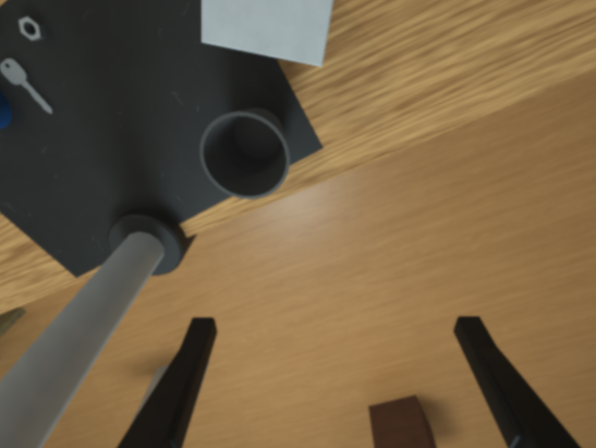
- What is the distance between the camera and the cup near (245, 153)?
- 36.2 cm.
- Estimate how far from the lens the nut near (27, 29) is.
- 31.6 cm.
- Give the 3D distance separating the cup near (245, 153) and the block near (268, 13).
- 14.6 cm.
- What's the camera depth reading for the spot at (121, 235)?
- 40.4 cm.
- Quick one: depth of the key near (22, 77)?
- 33.7 cm.
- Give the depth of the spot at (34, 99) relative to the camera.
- 35.0 cm.
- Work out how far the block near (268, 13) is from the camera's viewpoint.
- 24.1 cm.
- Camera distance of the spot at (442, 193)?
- 125.6 cm.
